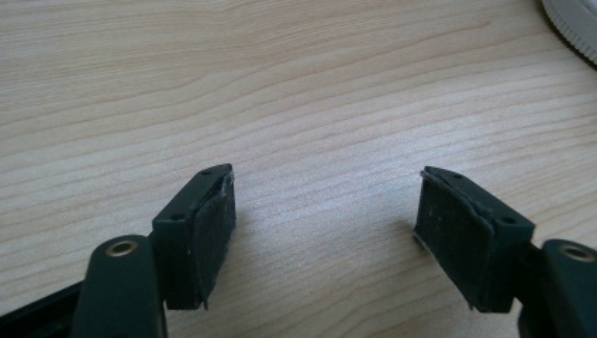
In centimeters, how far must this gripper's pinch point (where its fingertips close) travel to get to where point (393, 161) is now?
3.1

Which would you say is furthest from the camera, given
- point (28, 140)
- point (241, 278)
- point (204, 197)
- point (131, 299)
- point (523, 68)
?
point (523, 68)

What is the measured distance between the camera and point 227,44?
154 mm

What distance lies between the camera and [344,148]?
12.4 cm

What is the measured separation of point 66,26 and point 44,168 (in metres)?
0.089

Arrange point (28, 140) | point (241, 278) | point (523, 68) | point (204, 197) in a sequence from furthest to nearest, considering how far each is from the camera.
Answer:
point (523, 68) > point (28, 140) > point (241, 278) > point (204, 197)

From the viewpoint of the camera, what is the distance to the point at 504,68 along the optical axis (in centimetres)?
14.9

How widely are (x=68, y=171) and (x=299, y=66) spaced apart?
10.6 centimetres

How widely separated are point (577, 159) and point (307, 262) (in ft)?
0.386

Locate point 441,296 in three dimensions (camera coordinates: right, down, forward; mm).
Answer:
(45, 40, 96)

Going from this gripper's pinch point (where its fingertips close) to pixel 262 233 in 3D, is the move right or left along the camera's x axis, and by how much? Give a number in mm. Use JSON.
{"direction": "left", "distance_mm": 22}

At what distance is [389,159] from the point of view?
12.1 centimetres

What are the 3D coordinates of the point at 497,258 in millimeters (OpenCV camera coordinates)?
(41, 18, 62)

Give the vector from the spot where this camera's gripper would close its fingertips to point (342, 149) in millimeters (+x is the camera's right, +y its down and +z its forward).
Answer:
(8, -15, 10)

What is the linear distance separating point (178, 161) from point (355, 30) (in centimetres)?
11.3

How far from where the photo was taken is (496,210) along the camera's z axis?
0.066 m

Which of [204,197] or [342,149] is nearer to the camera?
[204,197]

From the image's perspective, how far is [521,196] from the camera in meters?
0.114

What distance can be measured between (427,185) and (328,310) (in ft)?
0.157

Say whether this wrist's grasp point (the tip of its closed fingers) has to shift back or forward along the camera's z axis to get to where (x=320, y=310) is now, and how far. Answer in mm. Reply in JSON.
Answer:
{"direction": "back", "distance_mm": 20}

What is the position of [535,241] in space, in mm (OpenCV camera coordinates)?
(83, 25, 106)

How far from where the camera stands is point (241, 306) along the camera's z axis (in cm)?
9.4

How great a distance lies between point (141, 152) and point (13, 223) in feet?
0.154

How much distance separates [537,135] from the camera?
12.9 centimetres

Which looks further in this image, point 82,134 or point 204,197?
point 82,134

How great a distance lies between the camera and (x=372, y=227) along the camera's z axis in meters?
0.107
